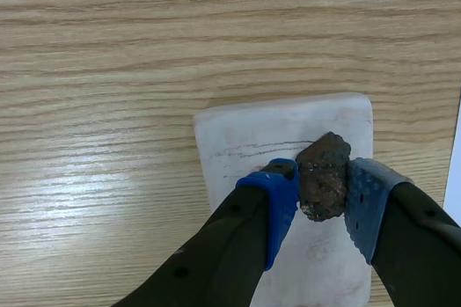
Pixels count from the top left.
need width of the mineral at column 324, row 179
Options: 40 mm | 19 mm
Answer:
19 mm
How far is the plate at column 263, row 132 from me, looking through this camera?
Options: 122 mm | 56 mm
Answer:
122 mm
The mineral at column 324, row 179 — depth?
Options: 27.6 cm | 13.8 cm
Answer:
13.8 cm
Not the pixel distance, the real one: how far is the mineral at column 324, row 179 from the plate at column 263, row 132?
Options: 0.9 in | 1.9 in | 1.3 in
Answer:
1.3 in
